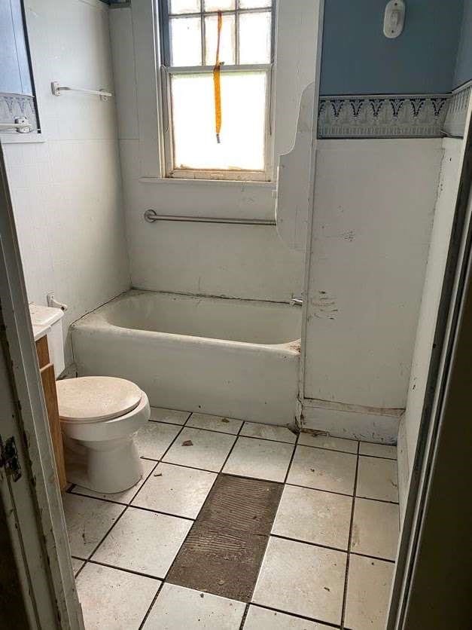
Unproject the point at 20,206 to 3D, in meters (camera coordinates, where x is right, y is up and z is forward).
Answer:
(-0.96, 0.48, 2.12)

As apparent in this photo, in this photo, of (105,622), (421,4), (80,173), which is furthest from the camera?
(80,173)

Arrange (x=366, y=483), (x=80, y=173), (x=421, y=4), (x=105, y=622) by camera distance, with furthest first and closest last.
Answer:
(x=80, y=173), (x=366, y=483), (x=421, y=4), (x=105, y=622)

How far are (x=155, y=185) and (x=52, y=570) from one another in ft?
7.68

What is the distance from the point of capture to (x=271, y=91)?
8.45 ft

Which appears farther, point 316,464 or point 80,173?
point 80,173

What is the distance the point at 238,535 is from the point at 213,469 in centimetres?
38

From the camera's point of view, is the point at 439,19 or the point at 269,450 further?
the point at 269,450

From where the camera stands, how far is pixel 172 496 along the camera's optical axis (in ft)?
6.23

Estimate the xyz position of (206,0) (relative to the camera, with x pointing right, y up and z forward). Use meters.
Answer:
(-0.16, 1.68, 2.55)

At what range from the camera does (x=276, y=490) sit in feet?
6.35

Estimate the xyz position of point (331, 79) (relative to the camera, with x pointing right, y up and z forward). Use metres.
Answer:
(0.37, 0.90, 1.83)

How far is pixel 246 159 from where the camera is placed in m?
2.75

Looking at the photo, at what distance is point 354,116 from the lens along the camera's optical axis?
1852mm

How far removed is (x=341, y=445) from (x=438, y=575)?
1478mm

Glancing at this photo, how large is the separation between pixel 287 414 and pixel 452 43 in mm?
1664

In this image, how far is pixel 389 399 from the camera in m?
2.18

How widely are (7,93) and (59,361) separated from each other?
1.11m

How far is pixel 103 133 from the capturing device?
2691 mm

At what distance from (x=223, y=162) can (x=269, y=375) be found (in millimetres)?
1306

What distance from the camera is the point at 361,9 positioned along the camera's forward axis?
173 cm

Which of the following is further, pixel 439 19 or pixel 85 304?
pixel 85 304

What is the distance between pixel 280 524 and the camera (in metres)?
1.76
